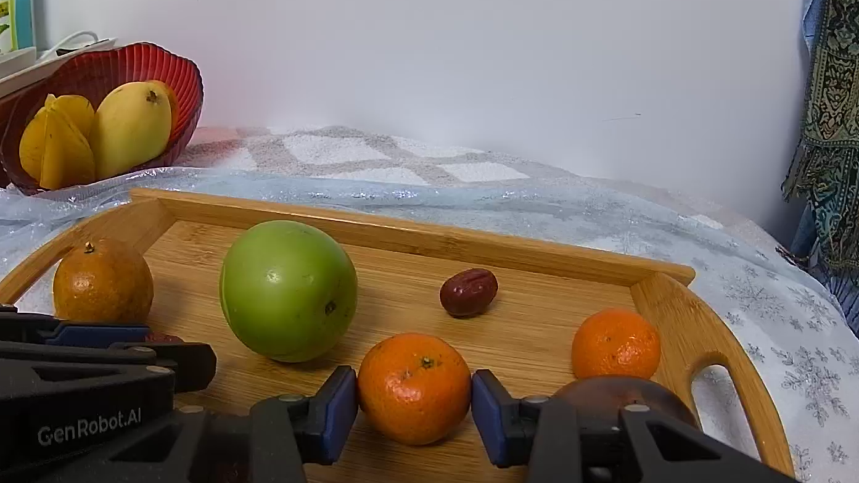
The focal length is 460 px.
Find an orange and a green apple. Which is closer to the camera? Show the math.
Orange: at (415, 383), depth ≈ 13.5 cm
Green apple: at (288, 280), depth ≈ 16.6 cm
Depths: 13.5 < 16.6
Closer: orange
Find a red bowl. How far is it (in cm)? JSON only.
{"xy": [93, 74], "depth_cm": 38.6}
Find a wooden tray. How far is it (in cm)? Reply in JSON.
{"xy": [552, 285], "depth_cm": 25.7}
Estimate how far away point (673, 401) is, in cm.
12.3
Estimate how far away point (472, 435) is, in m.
0.173
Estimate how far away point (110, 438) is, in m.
0.081
